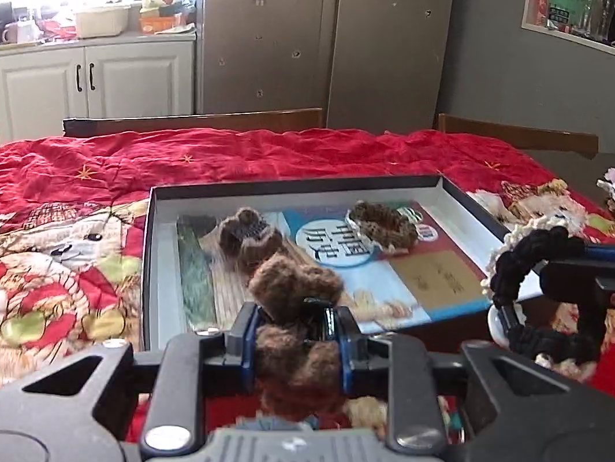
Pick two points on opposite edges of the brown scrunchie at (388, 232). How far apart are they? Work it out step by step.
Actual size ≈ 7.1 cm
Edges: (353, 207), (415, 243)
Size in pixels = sqrt((415 - 353)^2 + (243 - 207)^2) = 72 px
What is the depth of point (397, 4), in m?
1.393
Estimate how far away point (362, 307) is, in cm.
32.2
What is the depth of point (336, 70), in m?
1.458
